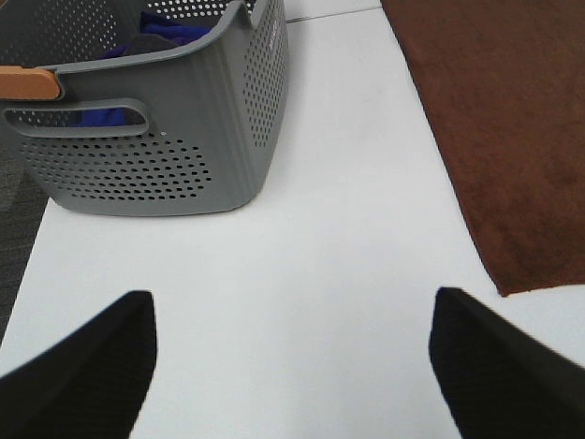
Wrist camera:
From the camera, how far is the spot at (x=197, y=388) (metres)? 0.369 metres.
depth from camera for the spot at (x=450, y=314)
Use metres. It's about 0.109 metres away.
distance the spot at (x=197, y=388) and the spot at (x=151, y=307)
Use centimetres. ~27.7 centimetres
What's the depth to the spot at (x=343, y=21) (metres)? About 0.664 metres.
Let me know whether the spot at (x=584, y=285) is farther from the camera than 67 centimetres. No
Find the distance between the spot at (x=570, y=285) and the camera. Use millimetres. It's roughly 382 millimetres from the lens.
